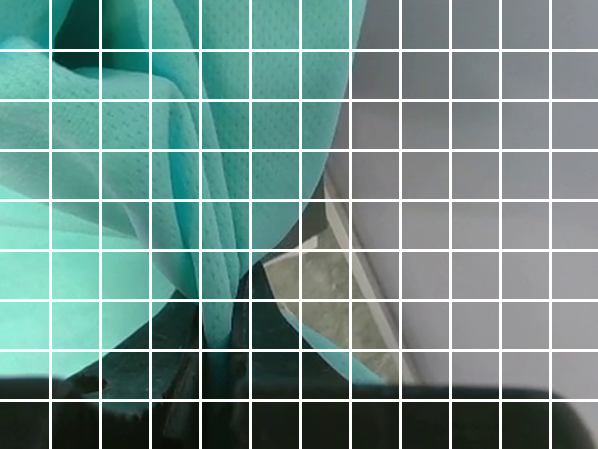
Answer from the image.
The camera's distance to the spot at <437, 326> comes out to 40 centimetres.
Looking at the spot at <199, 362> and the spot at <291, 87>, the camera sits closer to the spot at <199, 362>.
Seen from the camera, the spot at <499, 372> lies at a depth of 36 centimetres.
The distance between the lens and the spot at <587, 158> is 22 centimetres.
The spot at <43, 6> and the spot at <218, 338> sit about 7 centimetres from each other.
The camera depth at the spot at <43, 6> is 11 centimetres.
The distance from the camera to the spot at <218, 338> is 9 centimetres.
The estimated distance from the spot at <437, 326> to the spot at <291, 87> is 32 centimetres.
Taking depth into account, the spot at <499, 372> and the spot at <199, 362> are 31 centimetres apart.
